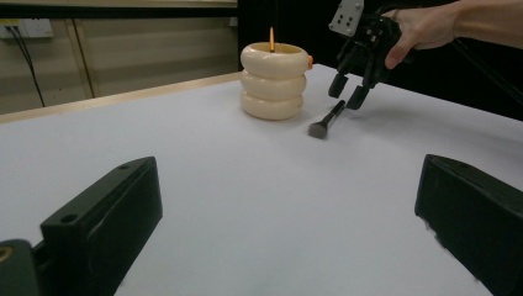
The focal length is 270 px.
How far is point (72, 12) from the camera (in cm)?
88.7
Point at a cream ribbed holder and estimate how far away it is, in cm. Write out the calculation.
Location: (273, 74)
Edge pixels: (275, 52), (275, 119)
Span in the image = 119 - 52 = 67 px
Physical span ~ 9.4 cm
Depth = focal length * physical span / span in the image = 270 * 9.4 / 67 = 37.9 cm
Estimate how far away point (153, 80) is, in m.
1.578
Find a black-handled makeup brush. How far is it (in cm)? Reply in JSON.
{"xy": [318, 128], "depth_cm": 36.9}
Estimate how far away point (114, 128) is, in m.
0.352
